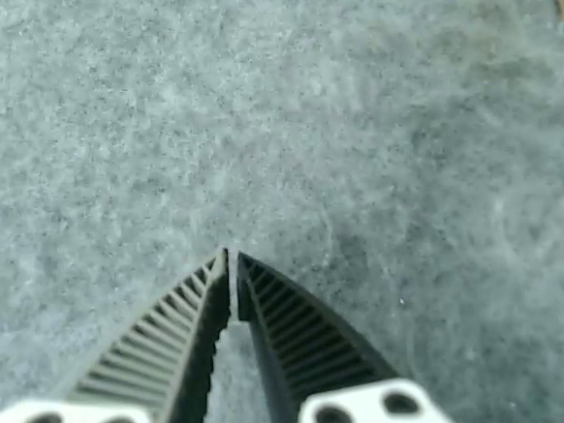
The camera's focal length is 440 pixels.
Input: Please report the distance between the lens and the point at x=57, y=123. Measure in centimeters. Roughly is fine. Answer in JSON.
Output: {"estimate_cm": 16}
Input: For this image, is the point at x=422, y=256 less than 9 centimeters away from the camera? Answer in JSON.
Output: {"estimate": false}
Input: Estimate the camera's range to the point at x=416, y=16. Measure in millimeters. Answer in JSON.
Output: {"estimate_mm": 154}
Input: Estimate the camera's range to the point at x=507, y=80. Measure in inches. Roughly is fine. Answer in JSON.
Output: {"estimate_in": 6}
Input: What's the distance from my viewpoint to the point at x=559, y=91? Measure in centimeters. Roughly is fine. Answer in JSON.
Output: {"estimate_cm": 14}
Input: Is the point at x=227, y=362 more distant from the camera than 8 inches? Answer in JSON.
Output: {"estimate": false}
